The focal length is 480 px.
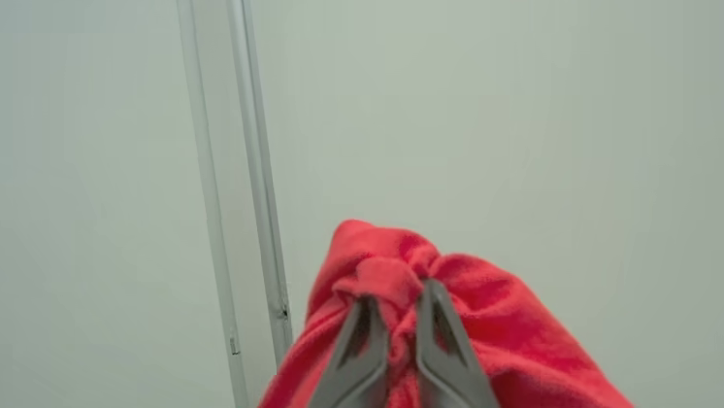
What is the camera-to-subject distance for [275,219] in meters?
0.96

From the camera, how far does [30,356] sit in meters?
0.75

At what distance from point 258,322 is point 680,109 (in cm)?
81.0

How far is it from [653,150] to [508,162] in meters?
0.17

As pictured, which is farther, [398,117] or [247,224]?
[247,224]

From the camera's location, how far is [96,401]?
31.88 inches

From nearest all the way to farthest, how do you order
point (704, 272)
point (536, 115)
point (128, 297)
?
1. point (704, 272)
2. point (536, 115)
3. point (128, 297)

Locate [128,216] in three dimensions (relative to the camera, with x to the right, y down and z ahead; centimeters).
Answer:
(-41.5, 2.3, 87.4)

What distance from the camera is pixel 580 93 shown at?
56.0cm

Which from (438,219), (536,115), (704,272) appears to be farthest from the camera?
(438,219)

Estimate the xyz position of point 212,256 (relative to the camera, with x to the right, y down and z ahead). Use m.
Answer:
(-0.303, 0.109, 0.982)

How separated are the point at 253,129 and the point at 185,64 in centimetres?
19.4

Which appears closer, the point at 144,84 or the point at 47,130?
the point at 47,130

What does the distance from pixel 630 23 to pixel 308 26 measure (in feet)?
1.66

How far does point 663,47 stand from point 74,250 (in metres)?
0.88

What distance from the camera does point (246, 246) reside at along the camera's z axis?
3.195 feet

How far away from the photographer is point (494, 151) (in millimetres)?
641

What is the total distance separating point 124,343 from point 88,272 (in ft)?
0.47

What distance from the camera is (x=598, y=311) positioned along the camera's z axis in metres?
0.56

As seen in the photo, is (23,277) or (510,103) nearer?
(510,103)

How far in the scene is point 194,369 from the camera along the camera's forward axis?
0.94 meters

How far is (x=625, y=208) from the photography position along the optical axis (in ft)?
1.75

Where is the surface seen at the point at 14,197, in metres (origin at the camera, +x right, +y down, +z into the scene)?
(-0.533, -0.009, 0.754)
